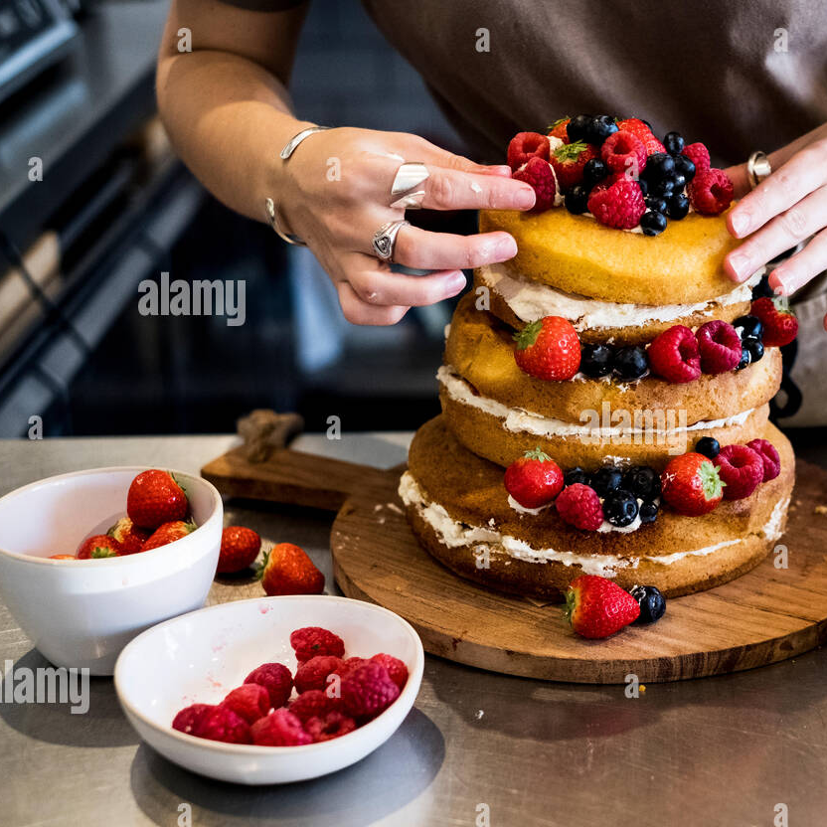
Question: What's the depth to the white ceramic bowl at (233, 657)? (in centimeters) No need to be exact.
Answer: 96 centimeters

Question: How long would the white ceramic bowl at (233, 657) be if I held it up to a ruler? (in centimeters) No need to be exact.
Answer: 15 centimeters

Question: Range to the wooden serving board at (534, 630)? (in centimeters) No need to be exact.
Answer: 101 centimeters

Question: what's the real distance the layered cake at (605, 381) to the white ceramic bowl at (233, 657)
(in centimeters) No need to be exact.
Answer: 24 centimeters

